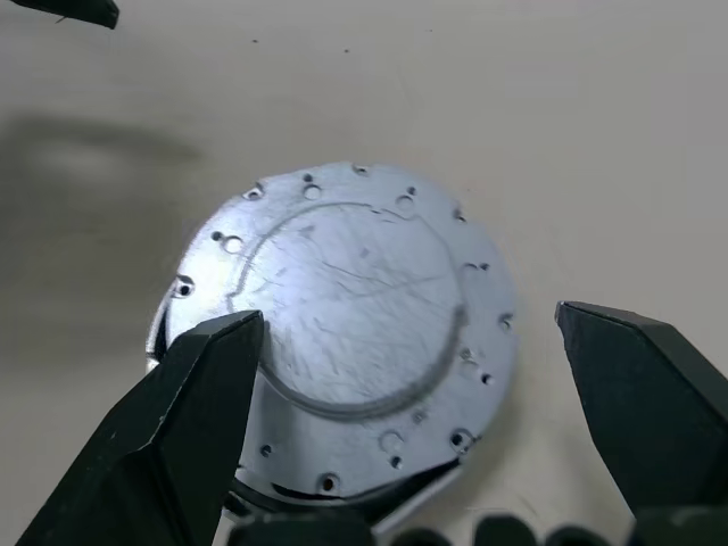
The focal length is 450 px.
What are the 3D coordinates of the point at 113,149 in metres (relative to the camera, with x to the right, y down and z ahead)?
(-0.100, -0.050, 0.178)

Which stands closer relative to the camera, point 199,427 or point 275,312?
point 199,427

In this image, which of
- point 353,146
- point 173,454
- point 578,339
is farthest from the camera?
point 353,146

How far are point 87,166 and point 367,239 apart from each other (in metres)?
0.130

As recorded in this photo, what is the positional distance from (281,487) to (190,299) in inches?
1.90

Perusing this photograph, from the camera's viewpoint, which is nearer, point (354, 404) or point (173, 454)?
point (173, 454)

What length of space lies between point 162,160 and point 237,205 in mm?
81

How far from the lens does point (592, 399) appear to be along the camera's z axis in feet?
0.283

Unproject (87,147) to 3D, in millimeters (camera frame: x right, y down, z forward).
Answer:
(-110, -51, 177)

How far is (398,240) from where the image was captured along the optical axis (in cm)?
11.1

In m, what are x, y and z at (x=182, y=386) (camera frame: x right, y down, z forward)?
(-0.026, 0.017, 0.066)

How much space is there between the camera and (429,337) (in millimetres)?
104

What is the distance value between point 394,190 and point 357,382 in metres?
0.051

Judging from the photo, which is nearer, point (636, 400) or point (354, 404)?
point (636, 400)

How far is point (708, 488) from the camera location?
0.200 ft

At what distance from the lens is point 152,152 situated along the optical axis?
0.179 meters

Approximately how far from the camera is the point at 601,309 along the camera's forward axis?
9.2 cm

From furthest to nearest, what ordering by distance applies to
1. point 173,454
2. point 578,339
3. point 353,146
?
point 353,146 → point 578,339 → point 173,454

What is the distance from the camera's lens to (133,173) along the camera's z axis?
0.570 ft

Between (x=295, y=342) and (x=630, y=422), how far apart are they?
6.7 centimetres

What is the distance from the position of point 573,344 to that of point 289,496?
0.069m

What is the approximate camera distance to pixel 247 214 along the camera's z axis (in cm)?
11.6

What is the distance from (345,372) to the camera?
0.324 feet
